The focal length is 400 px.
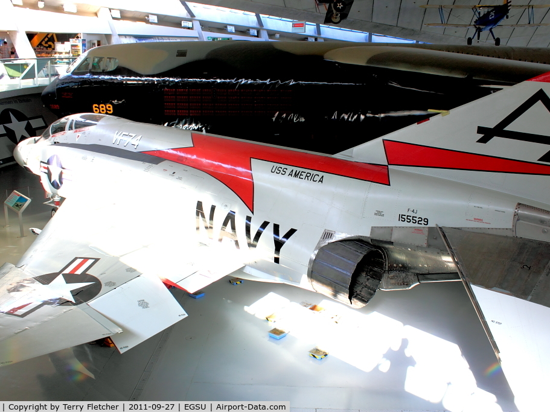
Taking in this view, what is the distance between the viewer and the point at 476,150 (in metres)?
3.64

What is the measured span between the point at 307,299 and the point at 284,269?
138 cm

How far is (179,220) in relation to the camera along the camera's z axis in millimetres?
5087

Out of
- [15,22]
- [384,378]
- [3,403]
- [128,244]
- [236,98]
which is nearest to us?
[3,403]

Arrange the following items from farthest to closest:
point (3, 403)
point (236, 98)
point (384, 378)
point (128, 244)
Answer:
point (236, 98), point (128, 244), point (384, 378), point (3, 403)

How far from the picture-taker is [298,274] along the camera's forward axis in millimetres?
4188

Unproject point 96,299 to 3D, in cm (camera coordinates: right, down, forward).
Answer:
(-178, 94, 400)

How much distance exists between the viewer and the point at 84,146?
20.4 ft

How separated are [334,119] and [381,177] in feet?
8.99

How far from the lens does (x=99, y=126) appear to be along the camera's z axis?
634 cm

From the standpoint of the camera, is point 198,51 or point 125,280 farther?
point 198,51

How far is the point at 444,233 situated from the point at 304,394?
2025 mm

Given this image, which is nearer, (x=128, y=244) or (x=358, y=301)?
(x=358, y=301)

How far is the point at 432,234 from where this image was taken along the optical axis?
145 inches

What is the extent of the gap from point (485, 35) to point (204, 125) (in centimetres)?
1571

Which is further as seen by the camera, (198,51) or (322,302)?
(198,51)

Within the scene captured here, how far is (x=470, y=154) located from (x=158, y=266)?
11.8ft

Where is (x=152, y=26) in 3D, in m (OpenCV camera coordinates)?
(-6.47, -9.48, 21.09)

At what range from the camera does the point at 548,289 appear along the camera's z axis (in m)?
2.78

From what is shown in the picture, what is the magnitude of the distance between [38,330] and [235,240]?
6.85 feet

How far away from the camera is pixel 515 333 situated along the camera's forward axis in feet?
8.60

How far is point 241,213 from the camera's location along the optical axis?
462 centimetres

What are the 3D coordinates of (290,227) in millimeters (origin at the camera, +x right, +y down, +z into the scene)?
(170, 235, 4291)
